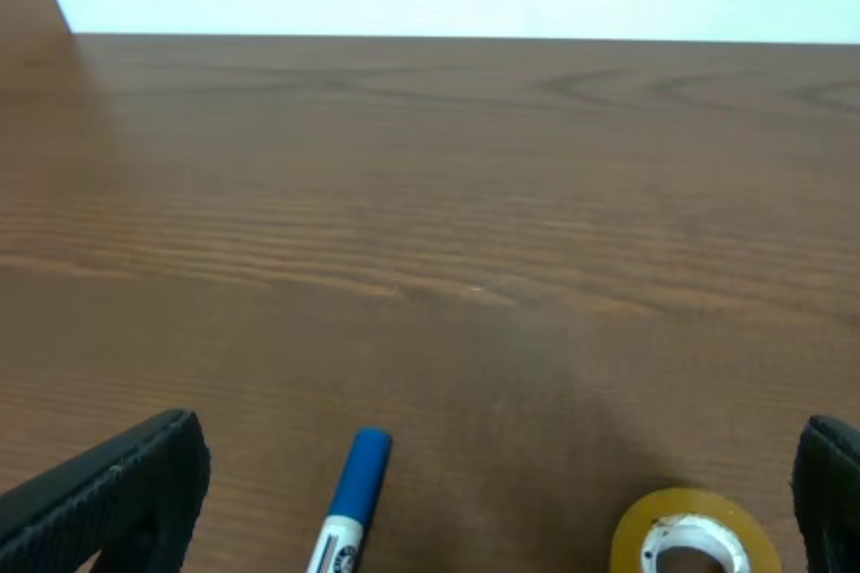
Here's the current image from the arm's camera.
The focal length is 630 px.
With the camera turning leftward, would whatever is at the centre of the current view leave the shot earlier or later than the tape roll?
later

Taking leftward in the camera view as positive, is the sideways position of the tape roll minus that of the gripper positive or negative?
negative

